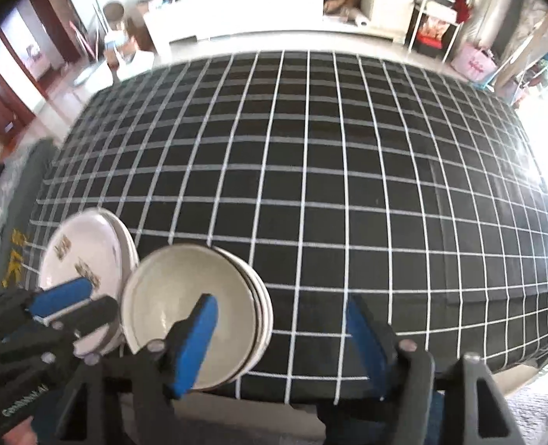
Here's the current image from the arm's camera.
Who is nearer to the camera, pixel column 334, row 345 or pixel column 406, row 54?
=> Pixel column 334, row 345
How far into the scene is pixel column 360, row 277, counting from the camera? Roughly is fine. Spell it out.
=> Two hundred thirty-four millimetres
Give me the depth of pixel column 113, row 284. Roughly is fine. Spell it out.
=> Two hundred forty millimetres
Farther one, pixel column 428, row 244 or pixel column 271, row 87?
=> Pixel column 271, row 87
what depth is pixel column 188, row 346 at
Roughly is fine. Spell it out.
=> Seventy-five millimetres
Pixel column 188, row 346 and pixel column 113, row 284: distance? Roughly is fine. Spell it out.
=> Two hundred thirty-seven millimetres
